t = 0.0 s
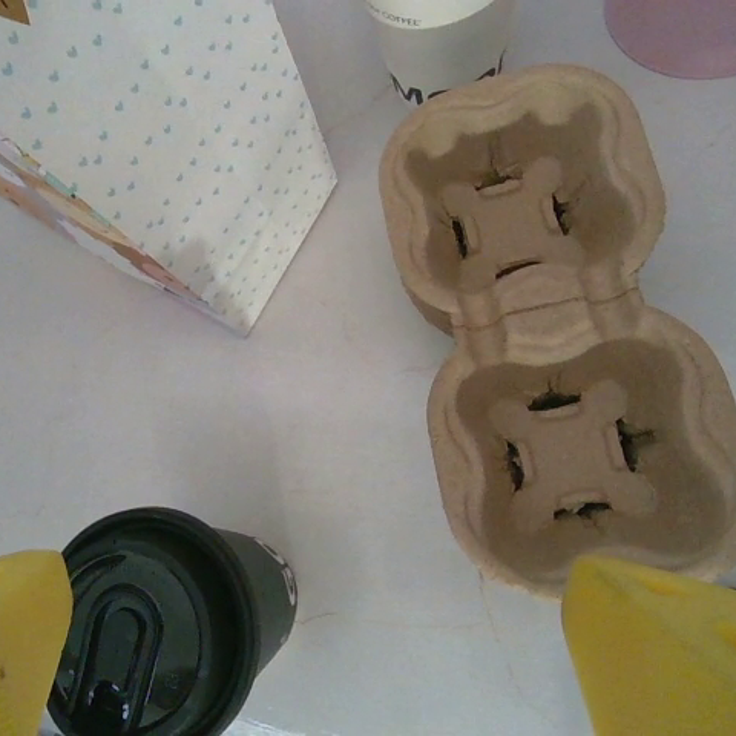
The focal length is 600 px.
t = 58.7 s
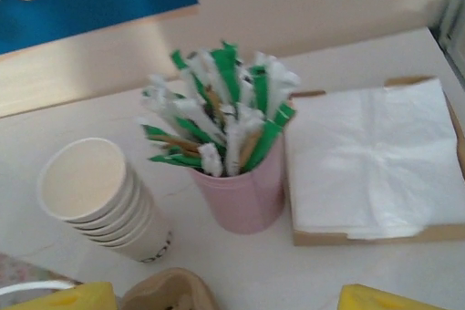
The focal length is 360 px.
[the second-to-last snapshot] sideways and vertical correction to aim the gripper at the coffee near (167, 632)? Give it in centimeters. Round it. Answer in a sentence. 5 cm to the left and 10 cm down should do it.
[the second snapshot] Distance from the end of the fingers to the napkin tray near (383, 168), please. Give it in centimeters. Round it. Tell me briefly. The gap is 40 cm.
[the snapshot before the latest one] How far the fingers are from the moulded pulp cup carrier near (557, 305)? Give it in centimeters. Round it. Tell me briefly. Around 17 cm to the moulded pulp cup carrier near (557, 305).
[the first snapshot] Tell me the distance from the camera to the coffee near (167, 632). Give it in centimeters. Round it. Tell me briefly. The coffee near (167, 632) sits about 20 cm away.
